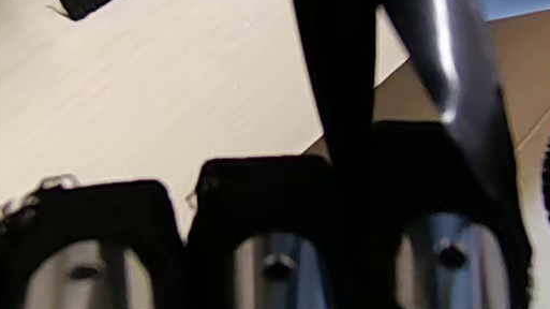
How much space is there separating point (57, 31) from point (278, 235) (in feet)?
0.339

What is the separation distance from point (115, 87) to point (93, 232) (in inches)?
4.61

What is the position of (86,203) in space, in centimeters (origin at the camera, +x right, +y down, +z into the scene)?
(-2.2, 0.6, 7.1)

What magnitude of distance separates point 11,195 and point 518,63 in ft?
1.057

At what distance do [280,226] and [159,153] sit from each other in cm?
16.3

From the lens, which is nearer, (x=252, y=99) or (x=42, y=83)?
(x=42, y=83)

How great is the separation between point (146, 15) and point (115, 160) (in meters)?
0.063

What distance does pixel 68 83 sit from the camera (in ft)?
0.533

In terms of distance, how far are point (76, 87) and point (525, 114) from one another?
0.294 m

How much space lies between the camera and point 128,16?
0.520 ft

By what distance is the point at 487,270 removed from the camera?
0.064 meters

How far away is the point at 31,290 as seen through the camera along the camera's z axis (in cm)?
6.3

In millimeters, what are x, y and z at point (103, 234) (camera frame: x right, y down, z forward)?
(-19, 9, 67)

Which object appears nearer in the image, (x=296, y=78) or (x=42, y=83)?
(x=42, y=83)

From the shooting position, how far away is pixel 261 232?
68 mm

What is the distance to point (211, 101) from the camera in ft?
0.731

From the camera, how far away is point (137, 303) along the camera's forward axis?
6.2 cm

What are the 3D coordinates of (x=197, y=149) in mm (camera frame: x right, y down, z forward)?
(-32, -3, 242)

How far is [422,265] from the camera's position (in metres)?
0.064

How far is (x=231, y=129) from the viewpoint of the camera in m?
0.249
